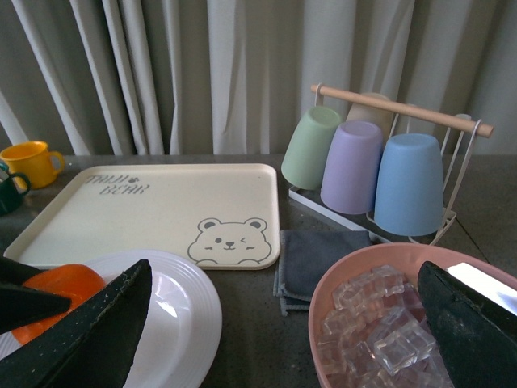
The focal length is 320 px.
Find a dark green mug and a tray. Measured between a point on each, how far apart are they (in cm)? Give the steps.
Dark green mug: pixel (11, 198), depth ≈ 53.7 cm
Tray: pixel (211, 214), depth ≈ 51.6 cm
Offset in the image plane ≈ 34.2 cm
Depth offset = 53.7 - 51.6 = 2.1 cm
Total distance = sqrt(offset in the image plane^2 + depth offset^2) = sqrt(34.2^2 + 2.1^2) = 34.3 cm
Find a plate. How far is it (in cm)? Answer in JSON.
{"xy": [178, 345], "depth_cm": 32.0}
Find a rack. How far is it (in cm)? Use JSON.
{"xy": [467, 127], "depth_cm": 35.8}
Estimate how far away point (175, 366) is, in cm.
29.1
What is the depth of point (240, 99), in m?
0.618
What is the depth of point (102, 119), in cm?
68.3
